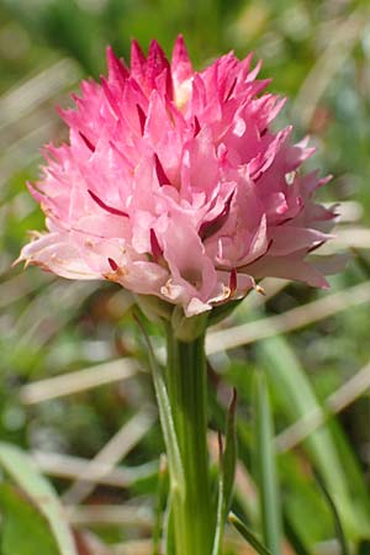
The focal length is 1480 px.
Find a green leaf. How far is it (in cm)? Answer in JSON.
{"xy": [164, 416], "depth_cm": 9.9}
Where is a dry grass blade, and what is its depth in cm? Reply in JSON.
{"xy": [80, 468], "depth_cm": 14.7}
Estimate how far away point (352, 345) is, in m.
0.158
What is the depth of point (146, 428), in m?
0.149
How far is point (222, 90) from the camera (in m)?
0.096
